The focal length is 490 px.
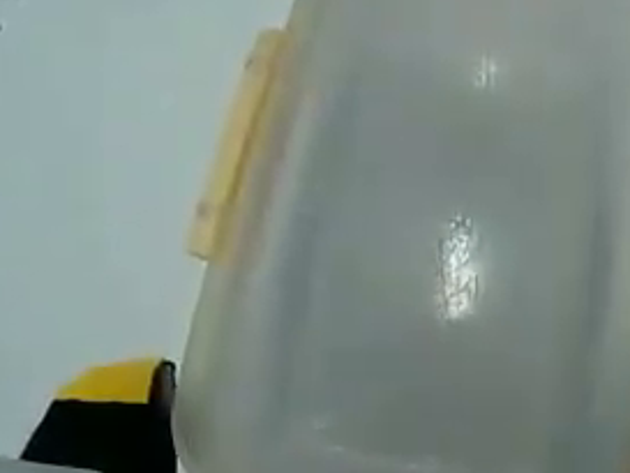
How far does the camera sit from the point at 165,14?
0.23m

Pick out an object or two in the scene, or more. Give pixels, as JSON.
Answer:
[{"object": "clear plastic container", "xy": [444, 243]}]

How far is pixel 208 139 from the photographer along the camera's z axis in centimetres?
20.3

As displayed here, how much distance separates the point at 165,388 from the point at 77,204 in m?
0.14

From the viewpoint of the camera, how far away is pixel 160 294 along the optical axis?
0.19 meters

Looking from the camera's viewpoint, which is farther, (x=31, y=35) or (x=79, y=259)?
(x=31, y=35)

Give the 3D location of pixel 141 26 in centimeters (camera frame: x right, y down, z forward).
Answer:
(-9.8, -10.5, 23.3)

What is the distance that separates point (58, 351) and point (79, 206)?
68mm

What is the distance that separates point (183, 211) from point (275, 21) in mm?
95

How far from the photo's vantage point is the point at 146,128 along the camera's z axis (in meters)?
0.21

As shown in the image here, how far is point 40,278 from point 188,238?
0.09 metres

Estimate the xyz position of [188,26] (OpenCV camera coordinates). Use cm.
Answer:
(-6.8, -10.0, 22.3)

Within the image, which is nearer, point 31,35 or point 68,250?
point 68,250

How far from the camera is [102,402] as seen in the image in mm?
91

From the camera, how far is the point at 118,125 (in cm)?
21.9

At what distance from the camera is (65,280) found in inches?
8.17

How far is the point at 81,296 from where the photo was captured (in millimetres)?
203
